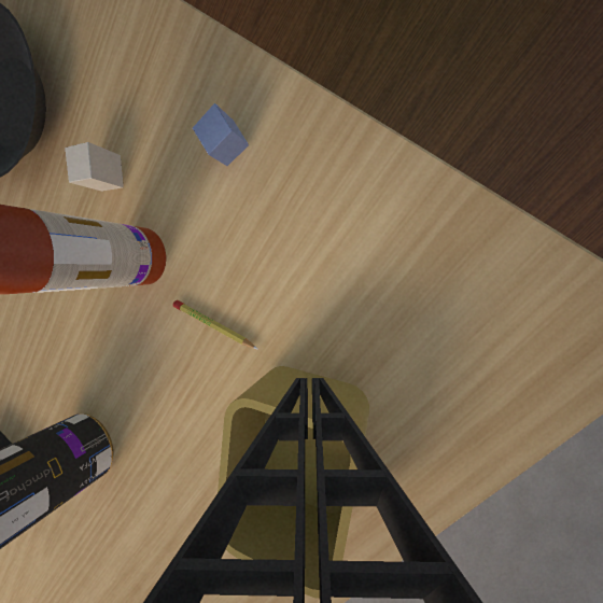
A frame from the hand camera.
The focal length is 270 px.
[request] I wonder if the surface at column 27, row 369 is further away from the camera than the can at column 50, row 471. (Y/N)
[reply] Y
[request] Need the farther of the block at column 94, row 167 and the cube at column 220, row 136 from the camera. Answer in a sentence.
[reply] Given the block at column 94, row 167 and the cube at column 220, row 136, the farther one from the lens is the block.
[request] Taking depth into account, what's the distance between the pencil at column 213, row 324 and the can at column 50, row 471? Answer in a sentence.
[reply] A string stretched from the pencil at column 213, row 324 to the can at column 50, row 471 would measure 20.0 cm.
